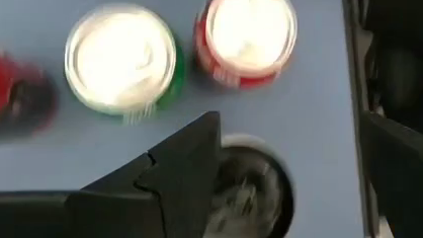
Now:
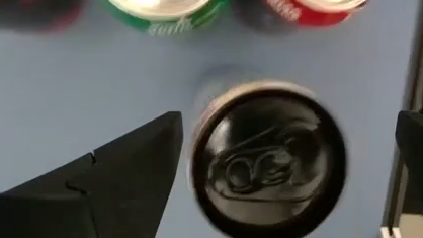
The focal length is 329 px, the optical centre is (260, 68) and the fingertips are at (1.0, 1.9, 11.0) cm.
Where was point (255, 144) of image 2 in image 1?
[222, 190]
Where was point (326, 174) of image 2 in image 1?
[281, 201]
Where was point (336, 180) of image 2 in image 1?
[289, 203]
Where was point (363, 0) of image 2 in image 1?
[287, 58]
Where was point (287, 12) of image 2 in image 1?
[230, 82]
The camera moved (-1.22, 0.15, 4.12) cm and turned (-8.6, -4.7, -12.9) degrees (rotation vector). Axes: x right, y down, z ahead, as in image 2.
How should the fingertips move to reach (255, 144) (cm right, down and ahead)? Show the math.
Same point in image 1: (222, 190)
Lens distortion: small
With the camera's turn undone = (222, 190) rotated by (8.6, 4.7, 12.9) degrees = (230, 128)
Shift in x = 230 - 255 = -25 px
Pixels from centre = 230 - 260 = -30 px
Depth = (focal length * move right - pixels from centre * move ahead) / shift = (329 * (-1.22) - (-30) * 4.12) / (-25) = (-401.38 - (-123.6)) / (-25) = -277.78 / (-25) = 11.1 cm
Right of the camera = (x - centre x) * depth / focal length = (255 - 260) * 11.1 / 329 = -0.2 cm
Down from the camera = (y - centre y) * depth / focal length = (144 - 68) * 11.1 / 329 = 2.6 cm
From the fingertips = (right, down, depth) - fingertips = (-0.2, 2.6, 11.1) - (1.0, 1.9, 11.0) = (-1.2, 0.7, 0.1) cm
Between the fingers? yes
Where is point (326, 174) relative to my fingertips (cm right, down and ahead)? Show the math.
Same point in image 1: (281, 201)
Lens distortion: small
With the camera's turn undone = (281, 201) rotated by (8.6, 4.7, 12.9) degrees = (283, 151)
Shift in x = 283 - 326 = -43 px
Pixels from centre = 283 - 260 = 23 px
Depth = (focal length * move right - pixels from centre * move ahead) / shift = (329 * (-1.22) - 23 * 4.12) / (-43) = (-401.38 - 94.76) / (-43) = -496.14 / (-43) = 11.5 cm
Right of the camera = (x - centre x) * depth / focal length = (326 - 260) * 11.5 / 329 = 2.3 cm
Down from the camera = (y - centre y) * depth / focal length = (174 - 68) * 11.5 / 329 = 3.7 cm
From the fingertips = (right, down, depth) - fingertips = (2.3, 3.7, 11.5) - (1.0, 1.9, 11.0) = (1.3, 1.8, 0.5) cm
Between the fingers? no
